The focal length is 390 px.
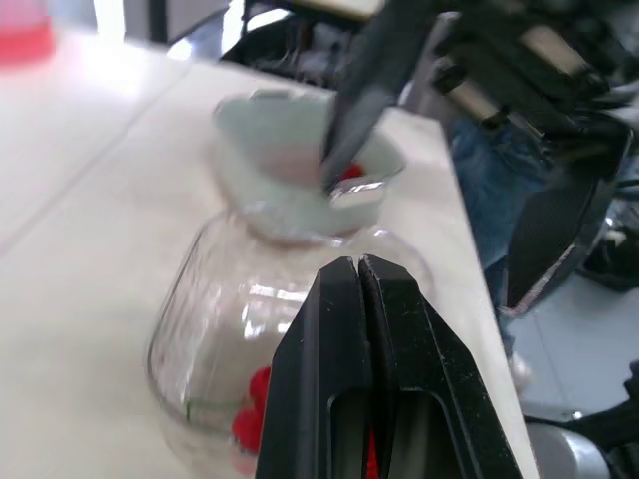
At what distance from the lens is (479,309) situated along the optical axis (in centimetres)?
35.8

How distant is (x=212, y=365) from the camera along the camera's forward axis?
256mm

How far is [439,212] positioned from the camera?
46.2 centimetres

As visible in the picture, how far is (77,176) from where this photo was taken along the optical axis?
0.39m

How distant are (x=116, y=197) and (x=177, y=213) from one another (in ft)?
0.21

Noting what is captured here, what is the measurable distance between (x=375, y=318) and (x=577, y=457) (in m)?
0.42

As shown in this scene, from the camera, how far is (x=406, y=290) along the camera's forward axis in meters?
0.07

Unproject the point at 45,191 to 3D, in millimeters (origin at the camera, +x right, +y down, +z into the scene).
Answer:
(-258, -44, 360)

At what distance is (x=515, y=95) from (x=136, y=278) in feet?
0.91

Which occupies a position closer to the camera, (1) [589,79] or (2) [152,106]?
(1) [589,79]

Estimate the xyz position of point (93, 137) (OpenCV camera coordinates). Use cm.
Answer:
(-26.0, -11.6, 44.2)

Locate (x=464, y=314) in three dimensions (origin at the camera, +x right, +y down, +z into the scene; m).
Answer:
(0.127, 0.068, 0.349)

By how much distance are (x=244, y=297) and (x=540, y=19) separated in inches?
9.85

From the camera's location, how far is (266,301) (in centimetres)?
30.4

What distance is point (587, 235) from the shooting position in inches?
4.85

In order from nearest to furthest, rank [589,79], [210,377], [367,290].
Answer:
[367,290]
[589,79]
[210,377]

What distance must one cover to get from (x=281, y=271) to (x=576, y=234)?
23.5cm

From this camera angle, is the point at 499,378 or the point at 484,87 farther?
the point at 499,378

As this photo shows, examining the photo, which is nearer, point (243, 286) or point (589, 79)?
point (589, 79)

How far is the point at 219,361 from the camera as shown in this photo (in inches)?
10.22

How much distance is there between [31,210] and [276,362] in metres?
0.37

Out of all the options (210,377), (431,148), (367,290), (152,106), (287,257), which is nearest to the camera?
(367,290)

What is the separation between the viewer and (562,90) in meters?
0.13
